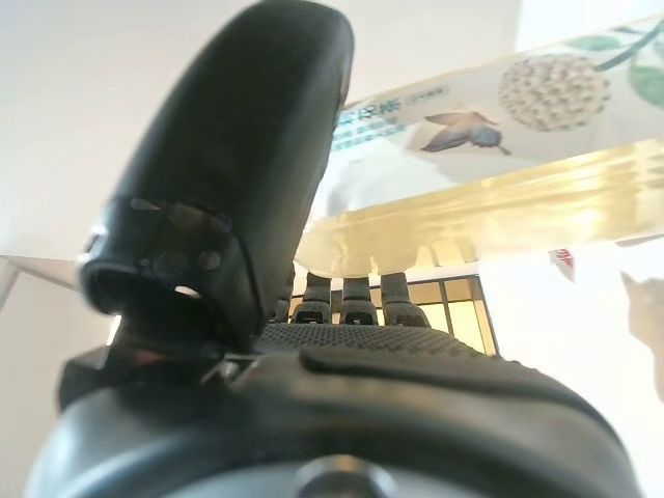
Q1. If I'm looking through this camera, how far away is the point at (x=164, y=372) in millimeters? Roughly is fine. Tell me briefly.
A1. Estimated at 52 mm.

